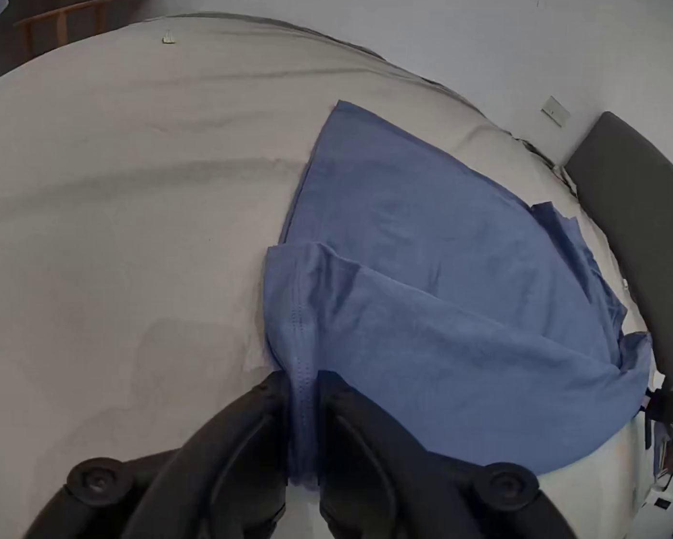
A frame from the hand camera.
The camera is separated from pixel [242, 259] by 0.155 meters.
The camera is separated from pixel [206, 367] by 0.114 meters.
The camera is separated from pixel [354, 281] by 0.172 meters.
The camera is separated from pixel [315, 156] by 0.245 meters.
The camera is separated from pixel [103, 125] by 0.169 meters.
The camera is separated from pixel [381, 399] by 0.138 meters.
Taking depth into account, pixel [103, 125] and pixel [315, 156] are 0.215 meters apart.
Pixel [249, 258] and pixel [206, 367] sit about 0.069 meters from each other.
